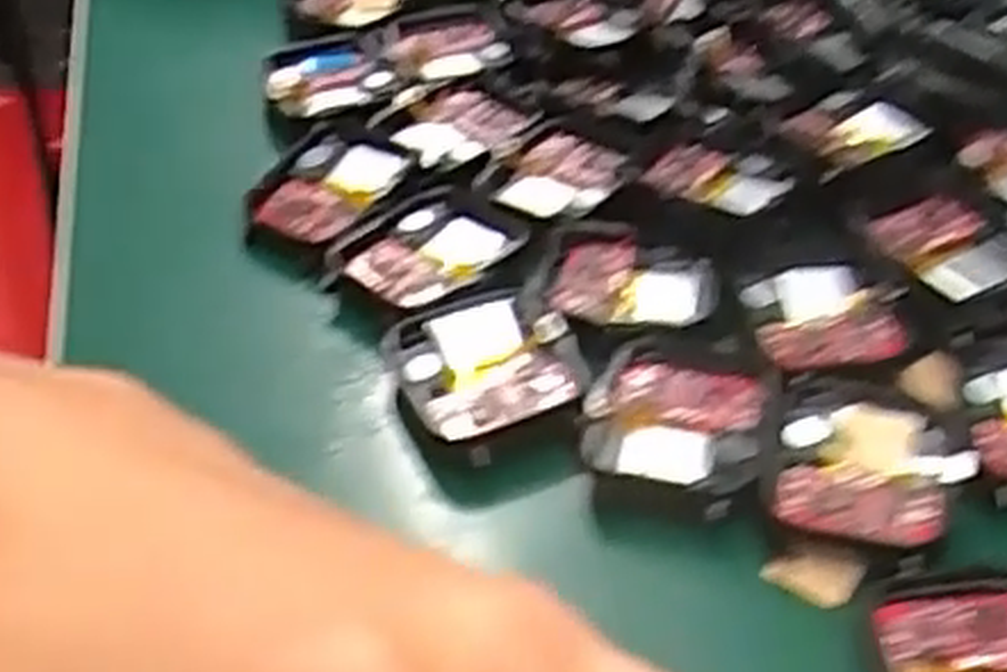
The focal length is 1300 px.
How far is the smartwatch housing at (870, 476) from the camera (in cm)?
27.0
